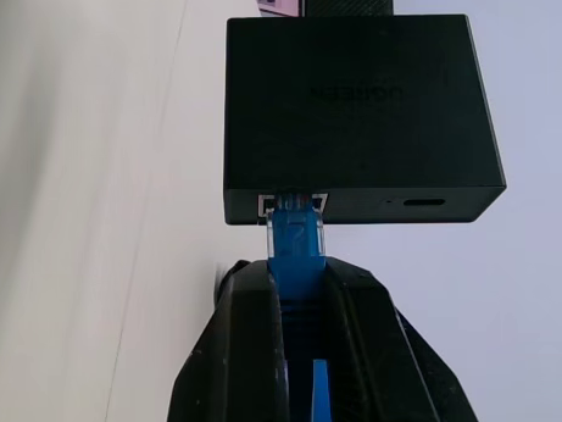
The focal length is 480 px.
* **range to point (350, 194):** 9.9 centimeters
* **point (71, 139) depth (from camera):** 25.5 centimeters
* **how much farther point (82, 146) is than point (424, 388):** 20.4 centimeters
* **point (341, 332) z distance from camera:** 7.1 centimeters
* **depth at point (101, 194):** 28.0 centimeters
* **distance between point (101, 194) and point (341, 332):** 24.1 centimeters
